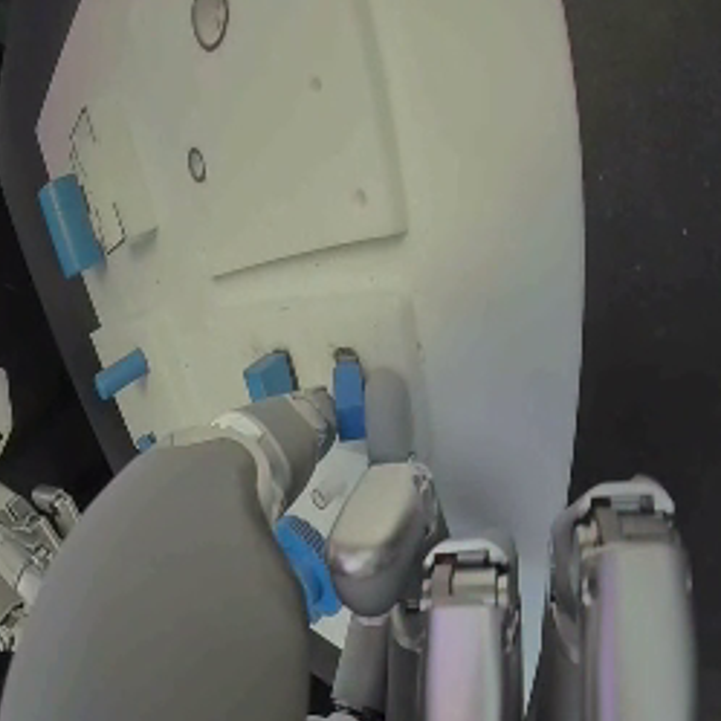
- camera-to-spot at pixel (308, 123) distance (millimetres): 127
- the spot at pixel (519, 513) camera depth (millimetres): 133
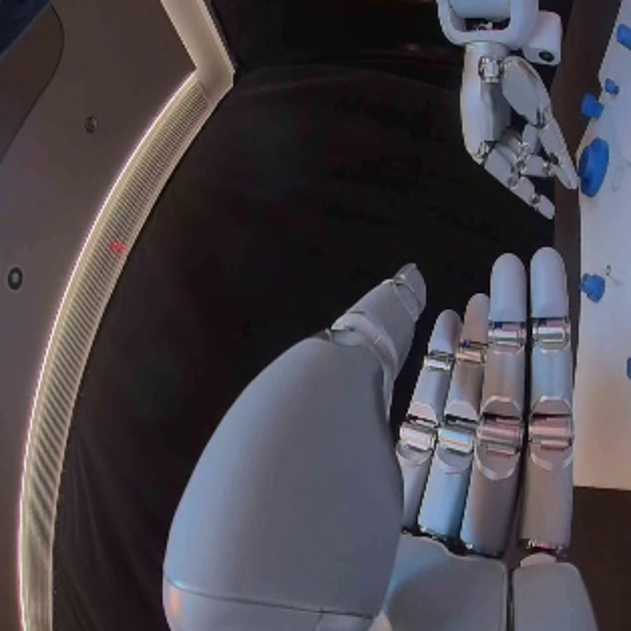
- camera-to-spot at pixel (216, 406) distance (millimetres): 663
- the spot at pixel (143, 342) camera depth (millimetres): 786
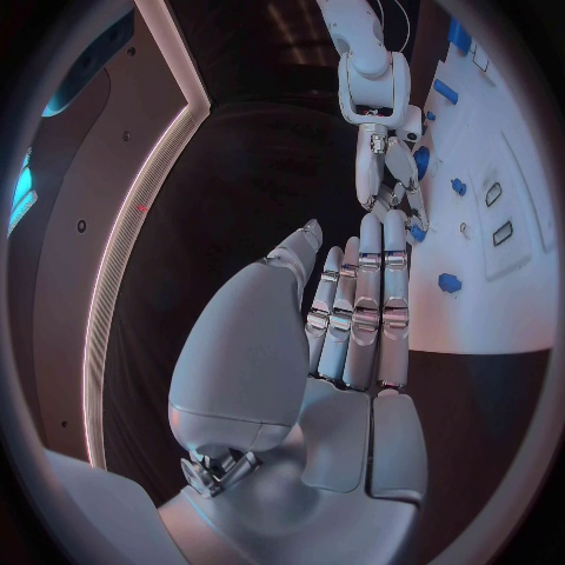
- camera-to-spot at pixel (421, 358) distance (millimetres): 158
- the spot at pixel (226, 178) camera depth (millimetres): 740
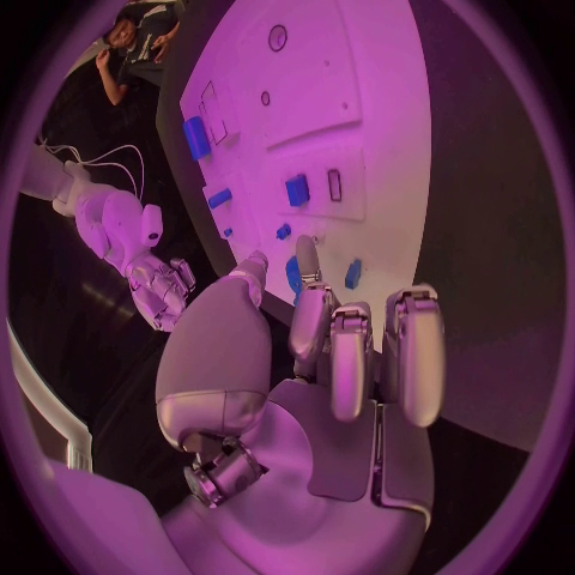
- camera-to-spot at pixel (258, 213) distance (millimetres): 231
- the spot at pixel (249, 121) camera depth (millimetres): 149
